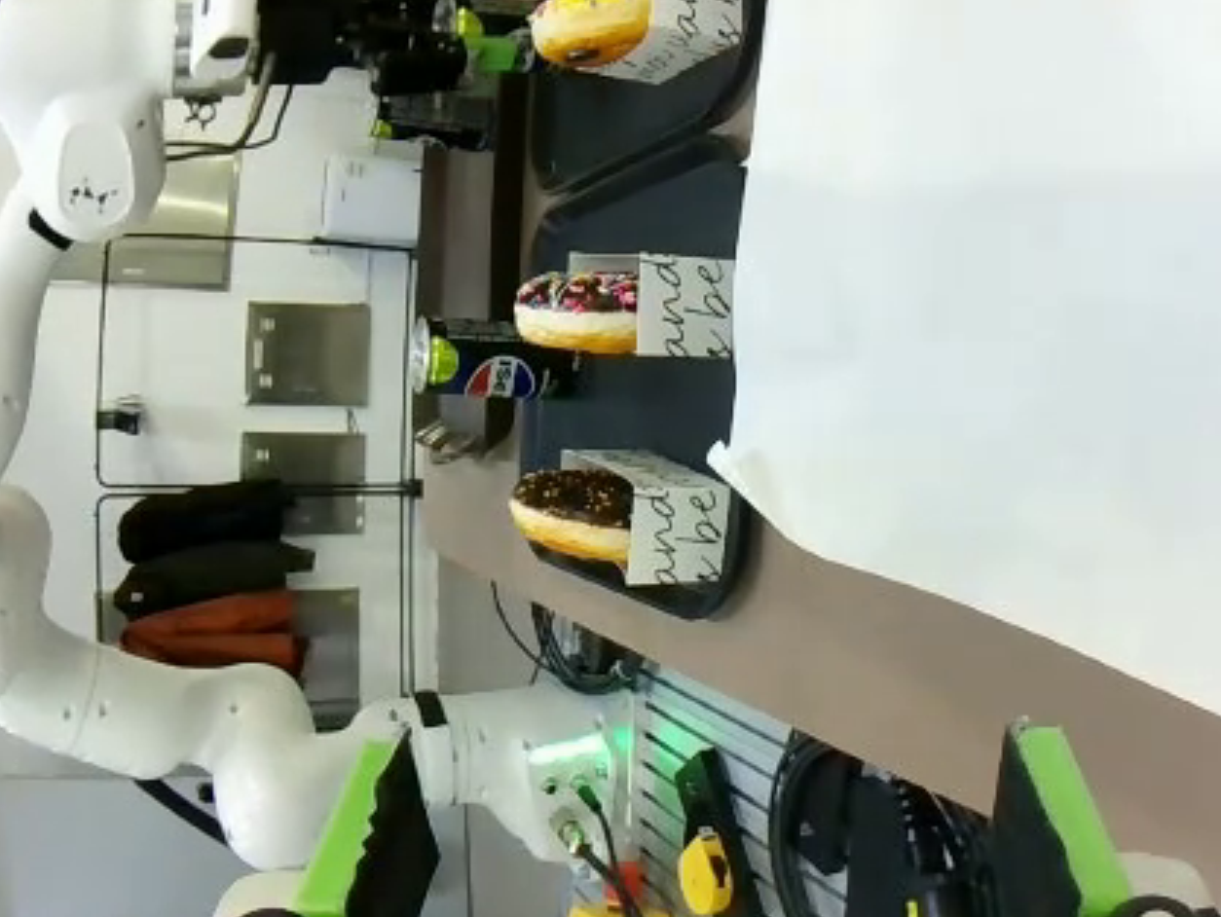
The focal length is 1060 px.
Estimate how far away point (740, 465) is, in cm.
45.4
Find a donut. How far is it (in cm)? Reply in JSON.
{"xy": [562, 311], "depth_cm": 56.4}
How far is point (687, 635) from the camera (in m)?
0.597
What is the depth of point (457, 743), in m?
1.016
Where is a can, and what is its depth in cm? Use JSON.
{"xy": [460, 354], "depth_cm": 70.3}
